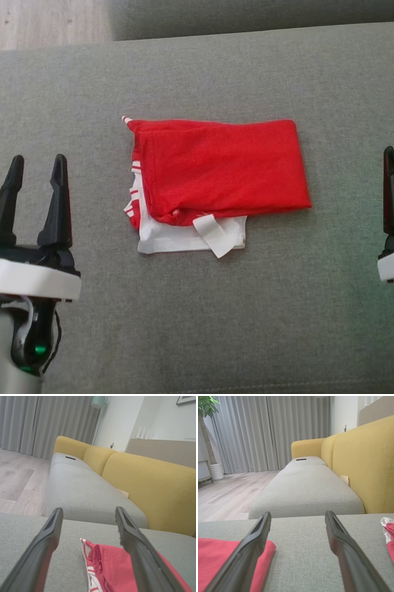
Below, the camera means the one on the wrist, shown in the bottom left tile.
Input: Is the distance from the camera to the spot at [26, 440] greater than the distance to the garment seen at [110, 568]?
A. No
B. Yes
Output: B
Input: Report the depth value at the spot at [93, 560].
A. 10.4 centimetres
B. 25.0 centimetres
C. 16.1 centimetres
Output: B
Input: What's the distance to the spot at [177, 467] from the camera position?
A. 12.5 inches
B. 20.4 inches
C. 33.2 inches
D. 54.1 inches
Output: C
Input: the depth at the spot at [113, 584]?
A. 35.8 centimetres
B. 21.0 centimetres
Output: B
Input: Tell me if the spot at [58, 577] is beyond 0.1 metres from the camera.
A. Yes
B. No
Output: A
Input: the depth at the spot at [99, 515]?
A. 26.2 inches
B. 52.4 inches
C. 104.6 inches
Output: A
